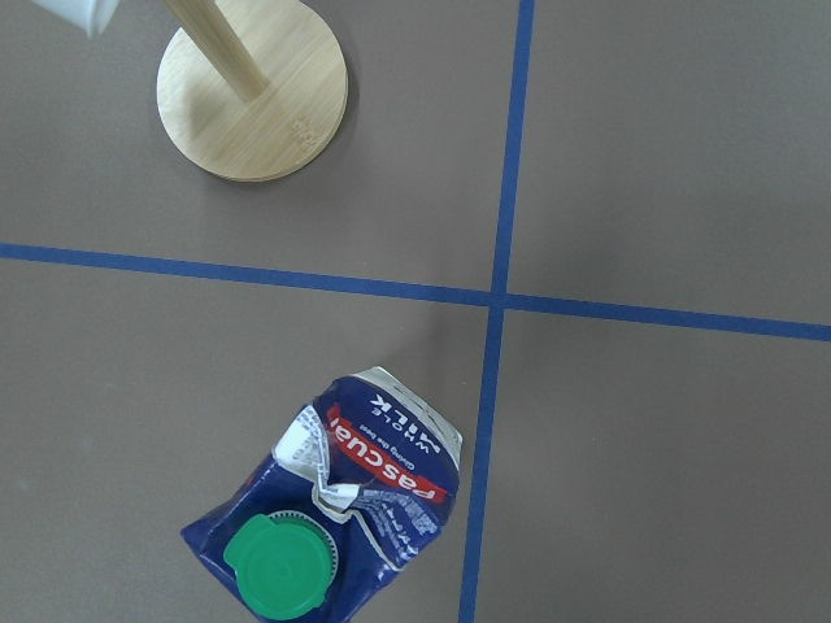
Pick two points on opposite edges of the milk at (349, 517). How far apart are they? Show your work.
True size: about 5.7 cm
Edges: (275, 445), (403, 569)
Size in pixels = sqrt((403 - 275)^2 + (569 - 445)^2) = 178 px
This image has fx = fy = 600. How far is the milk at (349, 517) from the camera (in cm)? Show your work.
Distance from the camera = focal length * true size / size in pixels = 600 * 5.7 / 178 = 19.2 cm
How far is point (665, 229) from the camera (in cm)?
38.6
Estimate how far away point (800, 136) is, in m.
0.385
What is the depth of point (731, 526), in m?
0.373
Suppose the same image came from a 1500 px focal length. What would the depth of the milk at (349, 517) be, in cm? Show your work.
Distance from the camera = focal length * true size / size in pixels = 1500 * 5.7 / 178 = 48.0 cm
